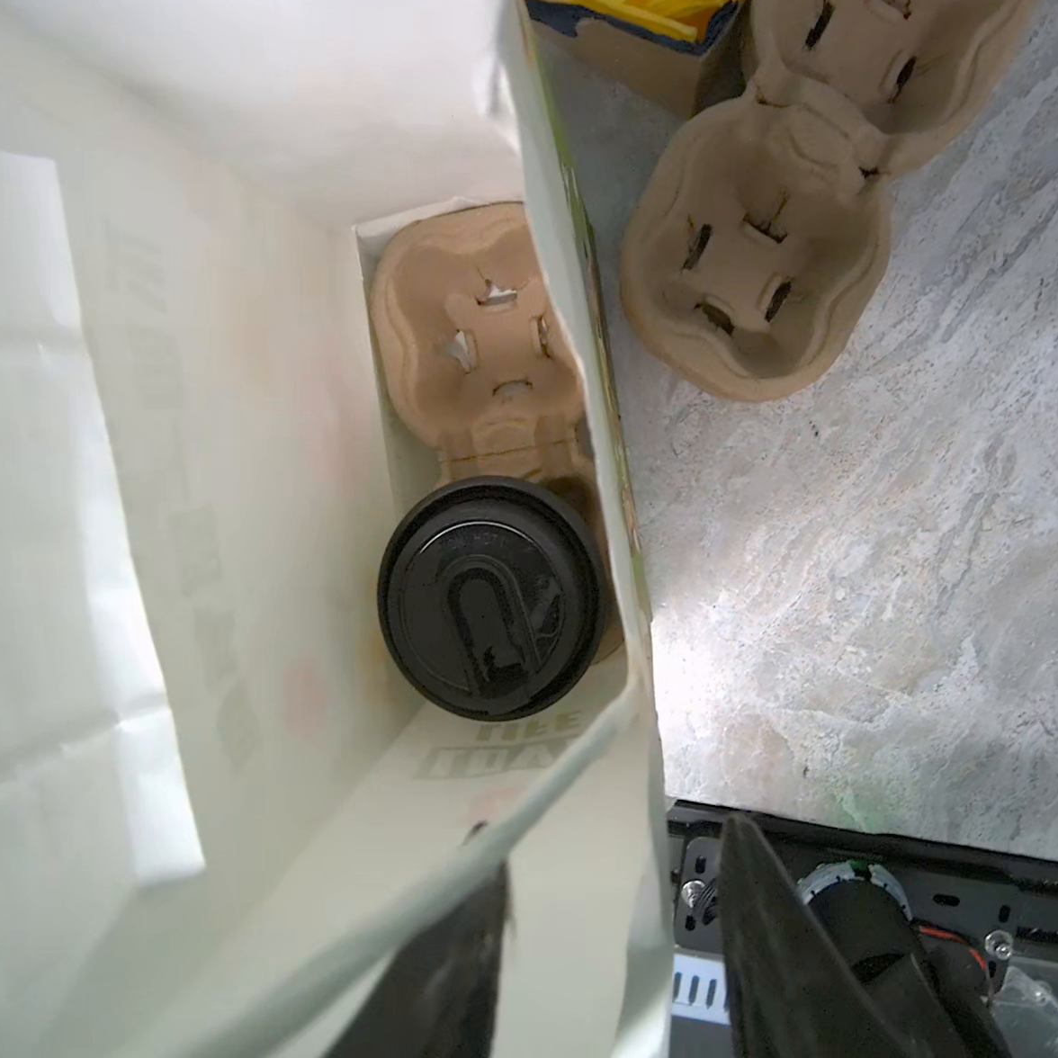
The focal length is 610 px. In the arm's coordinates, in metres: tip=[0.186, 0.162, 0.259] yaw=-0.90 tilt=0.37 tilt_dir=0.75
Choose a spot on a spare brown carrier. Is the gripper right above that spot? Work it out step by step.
Spare brown carrier: pixel (759, 287)
Spot straight below the gripper: (617, 558)
Gap right in the image: about 0.070 m
Gap up in the image: about 0.135 m
Image right, in the arm's axes = (cos(yaw), sin(yaw)) = (cos(-0.90), sin(-0.90)) = (0.622, -0.783)
Image up, in the arm's axes = (-sin(yaw), cos(yaw)) = (0.783, 0.622)
Move = gap right * image right + gap up * image up = 0.070 * (0.622, -0.783) + 0.135 * (0.783, 0.622) = (0.149, 0.029) m
New position = tip + move = (0.186, 0.162) + (0.149, 0.029) = (0.335, 0.191) m
Length of the move = sqrt(0.149^2 + 0.029^2) = 0.152 m
Lined up (within 0.02 m)? 0.152 >= 0.02, so no
